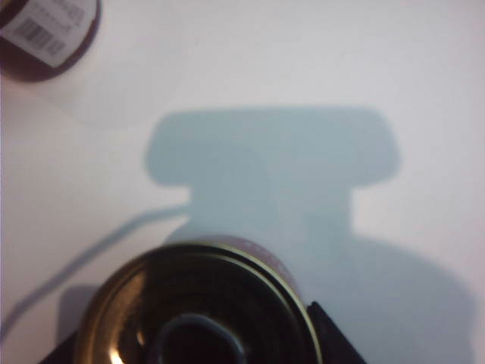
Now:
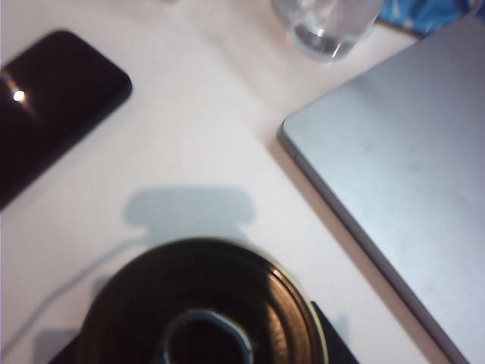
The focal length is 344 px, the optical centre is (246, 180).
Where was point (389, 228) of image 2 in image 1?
out of view
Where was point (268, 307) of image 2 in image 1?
moved
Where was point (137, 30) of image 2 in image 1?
out of view
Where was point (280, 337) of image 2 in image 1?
moved
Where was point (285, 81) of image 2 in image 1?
out of view
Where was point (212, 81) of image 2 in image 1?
out of view
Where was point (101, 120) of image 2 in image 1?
out of view
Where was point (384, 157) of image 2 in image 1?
out of view
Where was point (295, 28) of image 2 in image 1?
out of view
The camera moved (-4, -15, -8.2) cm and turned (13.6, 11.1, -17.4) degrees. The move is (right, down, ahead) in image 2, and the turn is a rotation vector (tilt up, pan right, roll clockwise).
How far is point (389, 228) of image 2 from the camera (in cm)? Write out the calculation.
In image 1: out of view, so can't triangulate
Estimated depth: about 22.9 cm
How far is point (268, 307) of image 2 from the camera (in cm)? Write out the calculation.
In image 1: it moved, so can't triangulate
Estimated depth: about 7.9 cm
